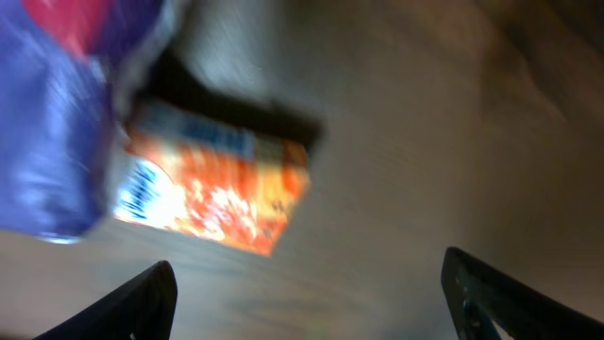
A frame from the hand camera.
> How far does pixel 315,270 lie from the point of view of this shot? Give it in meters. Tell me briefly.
Roughly 0.211 m from the viewpoint.
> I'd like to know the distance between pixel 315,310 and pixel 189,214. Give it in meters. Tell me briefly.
0.159 m
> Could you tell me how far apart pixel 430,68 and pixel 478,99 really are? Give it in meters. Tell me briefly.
Somewhere around 0.027 m.
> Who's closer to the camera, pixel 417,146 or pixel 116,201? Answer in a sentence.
Pixel 116,201 is closest.
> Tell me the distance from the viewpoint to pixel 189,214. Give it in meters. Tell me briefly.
Maybe 0.131 m.
